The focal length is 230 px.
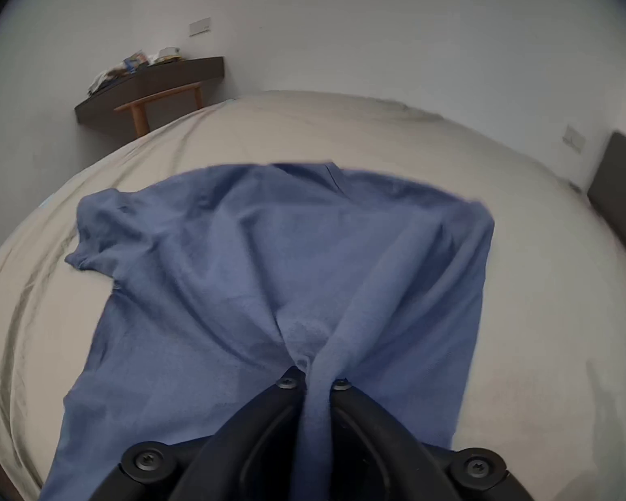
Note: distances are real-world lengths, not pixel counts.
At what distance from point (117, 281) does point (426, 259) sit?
0.810ft

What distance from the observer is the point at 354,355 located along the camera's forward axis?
0.11 m

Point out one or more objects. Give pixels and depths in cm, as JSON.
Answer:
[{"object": "shirt", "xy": [264, 258], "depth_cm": 16.7}]

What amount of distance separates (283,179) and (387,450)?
0.786ft

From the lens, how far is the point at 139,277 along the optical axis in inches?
5.67

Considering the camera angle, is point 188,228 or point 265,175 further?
point 265,175

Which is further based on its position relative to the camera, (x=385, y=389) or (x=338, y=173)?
(x=338, y=173)

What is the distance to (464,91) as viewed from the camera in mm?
775

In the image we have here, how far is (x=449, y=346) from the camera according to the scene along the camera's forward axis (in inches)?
5.16

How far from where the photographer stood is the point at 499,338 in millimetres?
137

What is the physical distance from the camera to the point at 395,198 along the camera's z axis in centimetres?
24.7

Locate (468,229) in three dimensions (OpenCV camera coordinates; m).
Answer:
(0.166, -0.025, 0.211)

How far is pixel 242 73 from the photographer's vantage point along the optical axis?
106.4 centimetres

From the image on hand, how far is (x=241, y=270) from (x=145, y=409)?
11.1 cm

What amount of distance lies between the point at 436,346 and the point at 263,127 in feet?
1.67

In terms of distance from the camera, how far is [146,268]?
0.15m

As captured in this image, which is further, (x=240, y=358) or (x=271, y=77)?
(x=271, y=77)

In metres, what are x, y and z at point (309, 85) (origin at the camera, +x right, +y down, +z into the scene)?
(-0.022, -0.874, 1.029)
